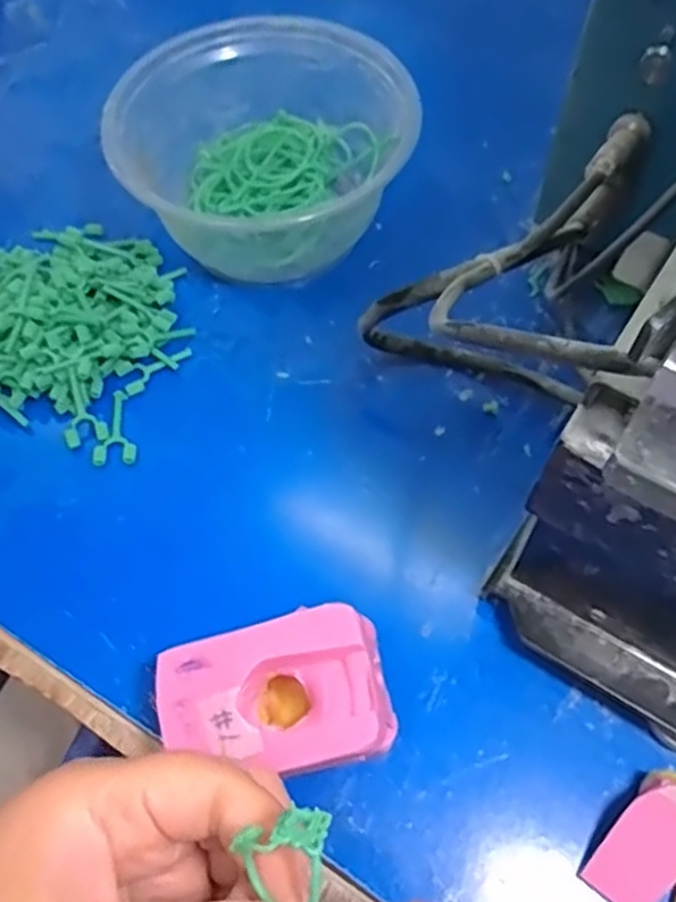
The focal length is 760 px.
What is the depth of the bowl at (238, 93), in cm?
35.3
